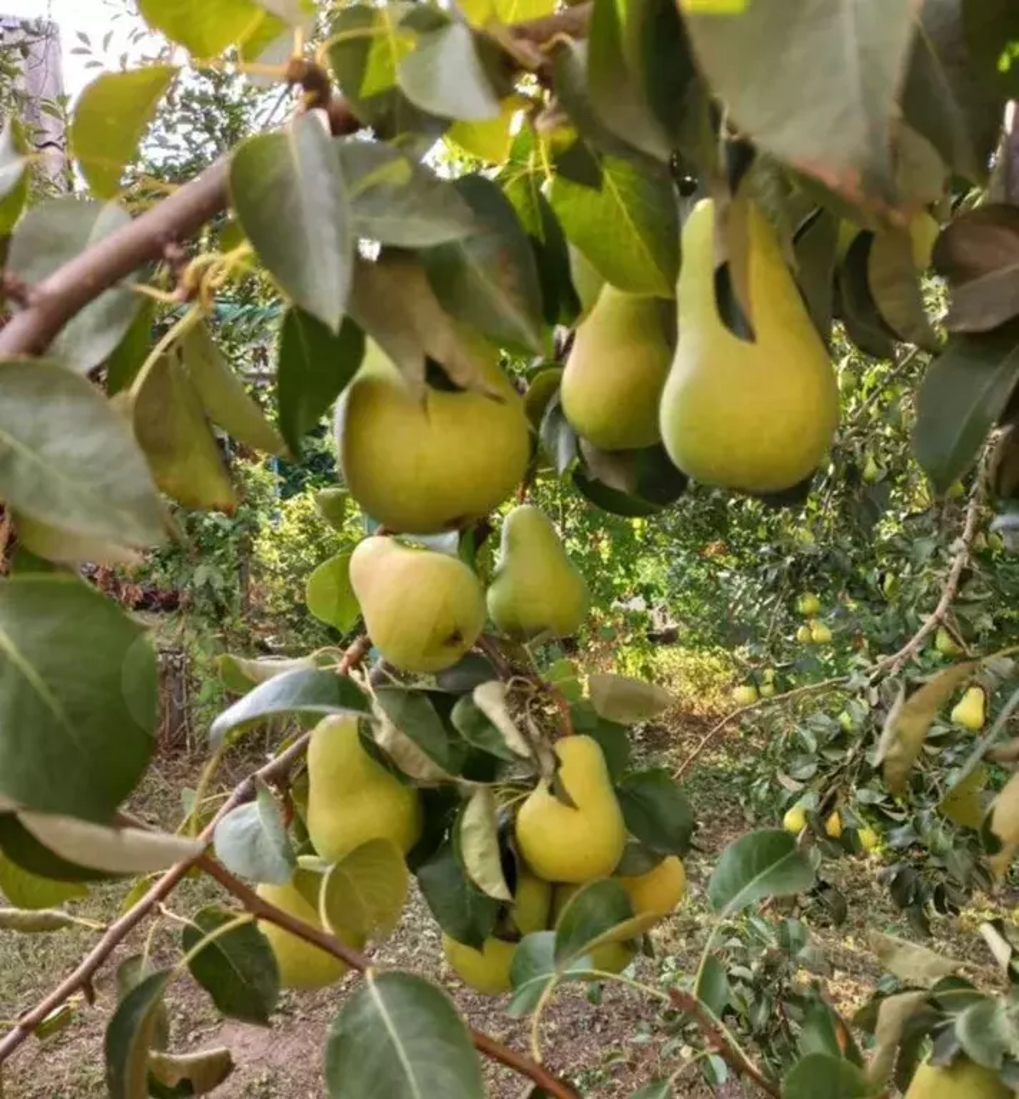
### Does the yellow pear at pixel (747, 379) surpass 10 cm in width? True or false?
False.

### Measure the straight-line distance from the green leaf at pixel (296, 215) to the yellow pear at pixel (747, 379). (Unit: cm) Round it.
19 cm.

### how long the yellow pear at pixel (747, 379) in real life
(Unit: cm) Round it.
12 cm.

